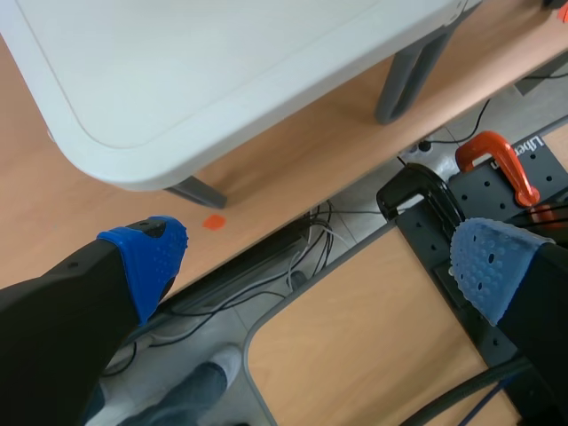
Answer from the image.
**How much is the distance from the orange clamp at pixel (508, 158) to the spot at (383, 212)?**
20.3 cm

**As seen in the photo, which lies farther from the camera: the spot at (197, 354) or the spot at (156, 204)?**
the spot at (197, 354)

